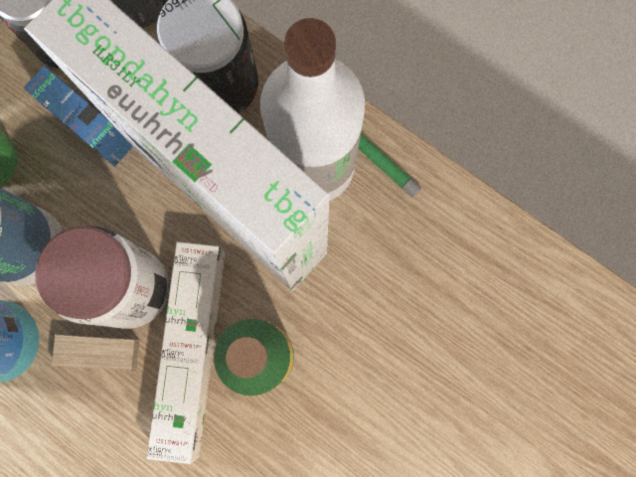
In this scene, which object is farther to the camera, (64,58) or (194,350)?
(194,350)

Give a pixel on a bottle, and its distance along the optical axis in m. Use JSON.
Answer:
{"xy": [315, 106], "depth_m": 0.521}

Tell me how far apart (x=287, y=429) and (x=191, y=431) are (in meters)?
0.093

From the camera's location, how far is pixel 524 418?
28.33 inches

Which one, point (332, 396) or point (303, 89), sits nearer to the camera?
point (303, 89)

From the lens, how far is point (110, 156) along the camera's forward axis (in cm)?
72.8

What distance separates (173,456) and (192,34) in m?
0.353

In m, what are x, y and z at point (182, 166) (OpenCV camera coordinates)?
(-0.080, -0.042, 0.463)

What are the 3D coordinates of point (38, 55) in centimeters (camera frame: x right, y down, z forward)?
(-26.2, -17.1, 73.5)

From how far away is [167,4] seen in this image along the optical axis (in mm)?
634

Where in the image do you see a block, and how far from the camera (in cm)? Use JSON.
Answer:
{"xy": [95, 353], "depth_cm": 70.8}

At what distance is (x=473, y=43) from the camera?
1.489m

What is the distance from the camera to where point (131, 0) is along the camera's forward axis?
0.712 metres

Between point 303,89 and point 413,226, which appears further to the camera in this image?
point 413,226

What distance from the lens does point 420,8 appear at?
1.500m

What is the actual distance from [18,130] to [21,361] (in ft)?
0.733

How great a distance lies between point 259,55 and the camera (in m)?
0.770

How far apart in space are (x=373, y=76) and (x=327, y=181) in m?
0.866

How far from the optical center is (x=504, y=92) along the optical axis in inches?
58.08
